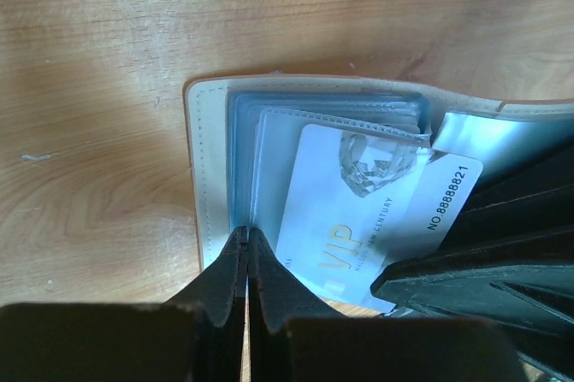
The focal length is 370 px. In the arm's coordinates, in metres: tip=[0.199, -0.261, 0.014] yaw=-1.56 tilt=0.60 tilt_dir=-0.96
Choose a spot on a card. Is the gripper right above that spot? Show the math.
Card: at (356, 223)
Going straight down, the gripper lands at: (234, 219)
Gap right in the image: about 0.025 m
Gap up in the image: about 0.018 m
Image right, in the arm's axes = (cos(yaw), sin(yaw)) = (cos(-1.56), sin(-1.56)) = (0.011, -1.000)
Image up, in the arm's axes = (-sin(yaw), cos(yaw)) = (1.000, 0.011)
Move = gap right * image right + gap up * image up = 0.025 * (0.011, -1.000) + 0.018 * (1.000, 0.011) = (0.018, -0.025) m
New position = tip + move = (0.199, -0.261) + (0.018, -0.025) = (0.217, -0.286) m
Distance to move = sqrt(0.018^2 + (-0.025)^2) = 0.031 m
Lined up (within 0.02 m)? 0.031 >= 0.02, so no
